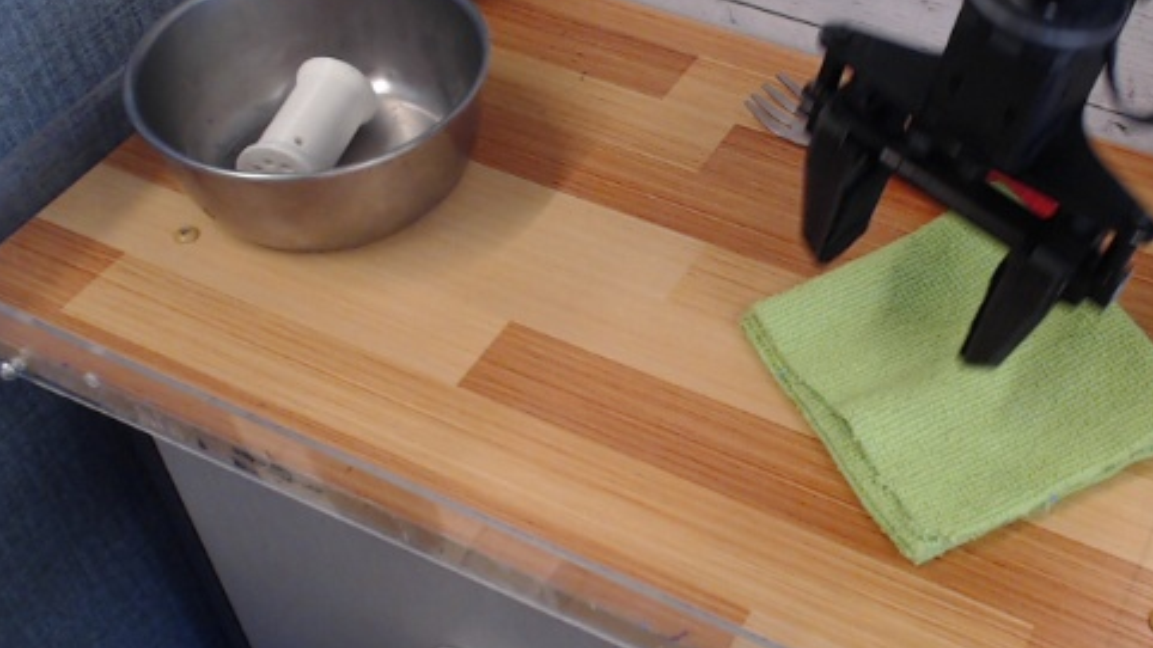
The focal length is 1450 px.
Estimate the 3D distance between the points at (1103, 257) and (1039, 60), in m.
0.059
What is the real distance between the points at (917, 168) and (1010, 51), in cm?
5.5
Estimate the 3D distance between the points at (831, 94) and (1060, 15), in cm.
8.6
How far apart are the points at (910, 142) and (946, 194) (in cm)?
1.7
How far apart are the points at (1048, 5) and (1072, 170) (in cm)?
5.3
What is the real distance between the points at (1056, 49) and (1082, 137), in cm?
5.2
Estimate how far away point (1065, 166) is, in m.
0.372
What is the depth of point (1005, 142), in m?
0.362
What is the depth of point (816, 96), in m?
0.403
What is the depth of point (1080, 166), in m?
0.373
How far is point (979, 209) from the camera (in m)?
0.387
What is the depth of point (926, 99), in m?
0.379
